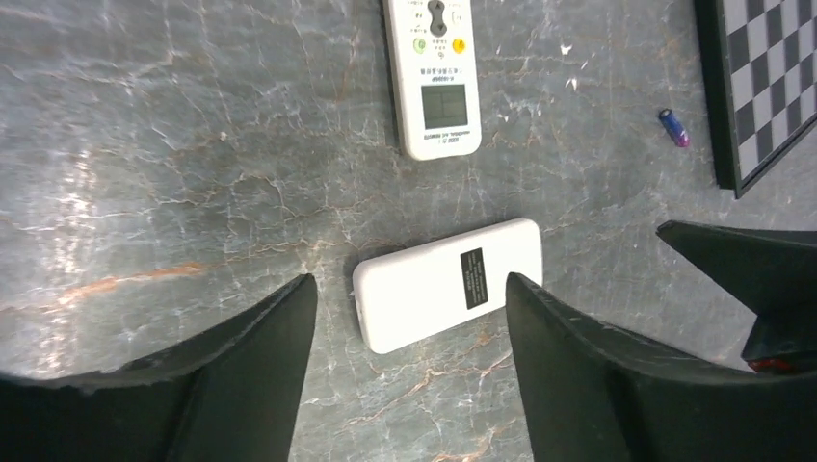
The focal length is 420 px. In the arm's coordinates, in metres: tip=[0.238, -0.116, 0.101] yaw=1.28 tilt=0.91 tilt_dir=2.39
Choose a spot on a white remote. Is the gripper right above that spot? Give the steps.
White remote: pixel (430, 29)
Where the gripper would land: (328, 252)
Offset right in the image ≈ 0.049 m
Offset up in the image ≈ 0.117 m
Image right, in the arm's axes = (cos(yaw), sin(yaw)) = (cos(1.28), sin(1.28)) = (0.287, 0.958)
Image up, in the arm's axes = (-sin(yaw), cos(yaw)) = (-0.958, 0.287)
Move = offset right * image right + offset up * image up = 0.049 * (0.287, 0.958) + 0.117 * (-0.958, 0.287) = (-0.098, 0.081) m
New position = tip + move = (0.238, -0.116) + (-0.098, 0.081) = (0.140, -0.035) m
Distance to move = sqrt((-0.098)^2 + 0.081^2) = 0.127 m
Lined up (within 0.02 m)? 0.127 >= 0.02, so no
